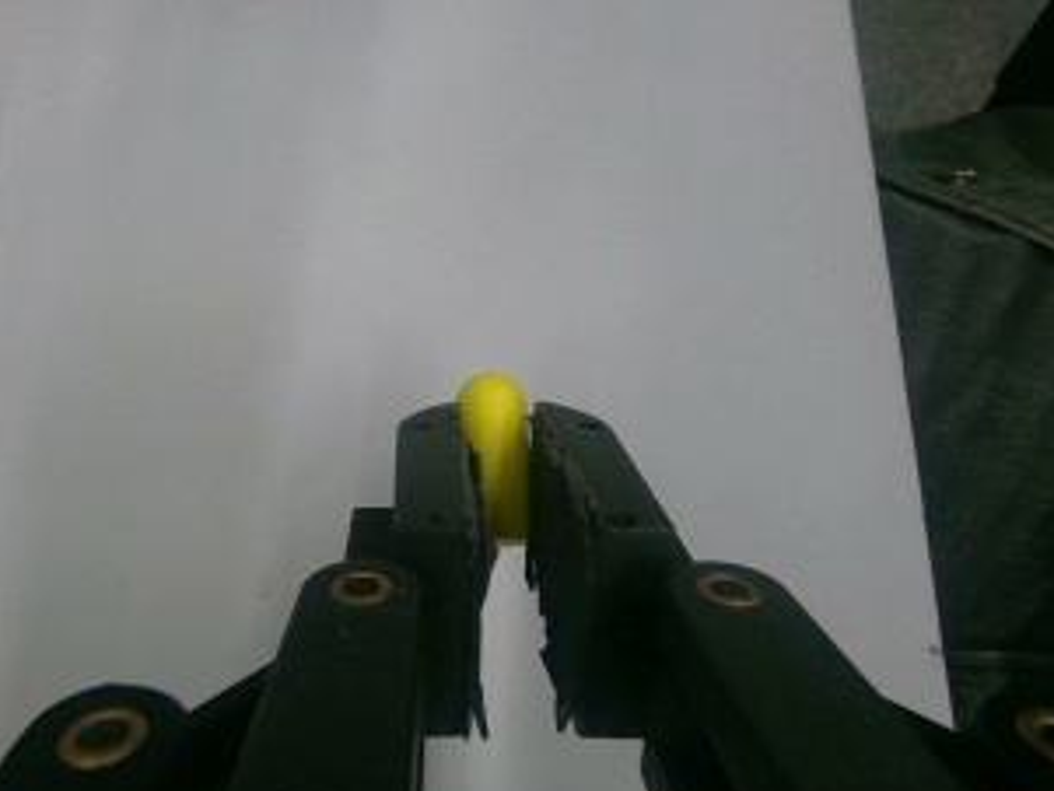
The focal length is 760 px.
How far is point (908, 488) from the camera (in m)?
0.157
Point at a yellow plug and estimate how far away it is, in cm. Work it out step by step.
Position in the image: (495, 407)
Edge pixels: (487, 376), (520, 541)
Apparent size = √((520 − 487)² + (541 − 376)²) = 168 px
Physical size ≈ 2.1 cm
Depth = focal length × physical size / apparent size = 760 × 2.1 / 168 = 9.5 cm
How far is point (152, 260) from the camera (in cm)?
16.6
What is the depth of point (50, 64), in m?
0.178
